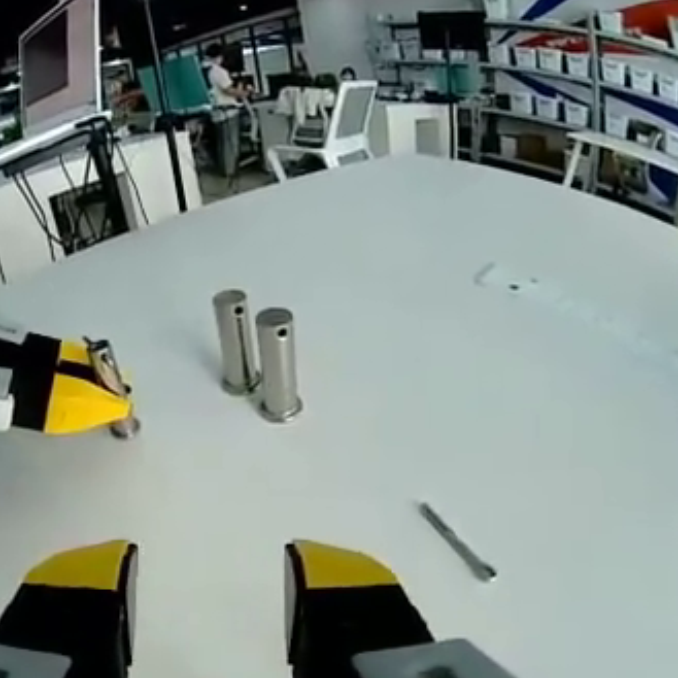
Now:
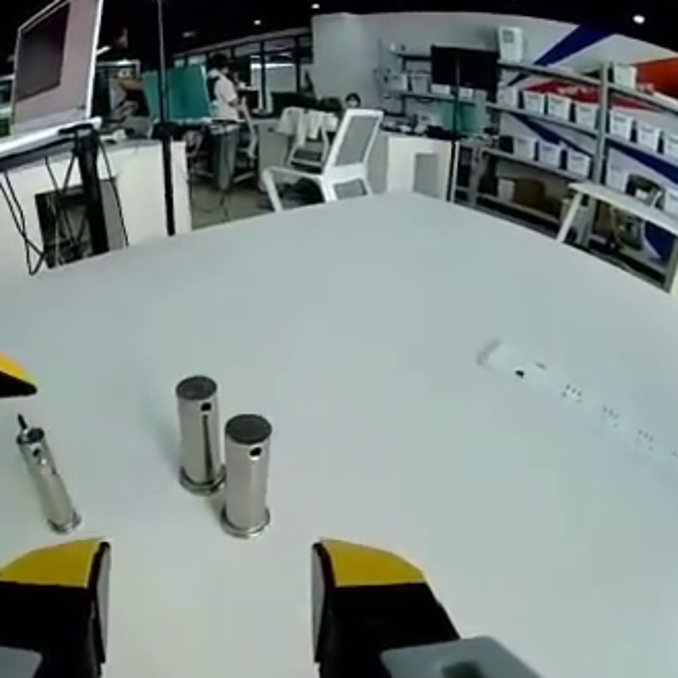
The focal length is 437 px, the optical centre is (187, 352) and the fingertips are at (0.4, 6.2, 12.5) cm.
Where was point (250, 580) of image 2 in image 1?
[285, 466]
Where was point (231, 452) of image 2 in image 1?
[262, 343]
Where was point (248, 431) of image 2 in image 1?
[274, 318]
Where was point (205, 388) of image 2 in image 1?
[236, 295]
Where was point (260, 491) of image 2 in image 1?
[291, 375]
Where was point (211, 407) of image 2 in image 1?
[243, 311]
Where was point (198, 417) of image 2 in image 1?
[233, 321]
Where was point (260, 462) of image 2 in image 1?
[288, 345]
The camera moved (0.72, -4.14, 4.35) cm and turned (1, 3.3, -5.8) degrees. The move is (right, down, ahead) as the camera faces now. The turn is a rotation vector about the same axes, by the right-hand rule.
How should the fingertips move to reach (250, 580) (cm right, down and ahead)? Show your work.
In image 1: (285, 466)
Lens distortion: too large to triangulate
Depth by eye ≈ 18.1 cm
Right of the camera ≈ 2.9 cm
Down from the camera ≈ 10.5 cm
From the fingertips = (right, down, depth) - fingertips = (2.9, 10.5, 18.1) - (0.4, 6.2, 12.5) = (2.5, 4.3, 5.6) cm
Between the fingers? no
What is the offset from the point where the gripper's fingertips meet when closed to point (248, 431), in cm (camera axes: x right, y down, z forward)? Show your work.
In image 1: (274, 318)
Lens distortion: small
Without the rotation = (274, 318) rotated by (-1, -3.3, 5.8) degrees = (251, 334)
Shift in y = 334 - 431 = -97 px
Pixels from centre = 334 - 352 = -18 px
Depth = (focal length × move down - pixels from centre × move ahead) / shift = (437 × (-4.14) - (-18) × 4.35) / (-97) = (-1809.18 - (-78.3)) / (-97) = -1730.88 / (-97) = 17.8 cm
Right of the camera = (x - centre x) × depth / focal length = (248 - 187) × 17.8 / 437 = 2.5 cm
Down from the camera = (y - centre y) × depth / focal length = (431 - 352) × 17.8 / 437 = 3.2 cm
From the fingertips = (right, down, depth) - fingertips = (2.5, 3.2, 17.8) - (0.4, 6.2, 12.5) = (2.1, -3.0, 5.3) cm
Between the fingers? no
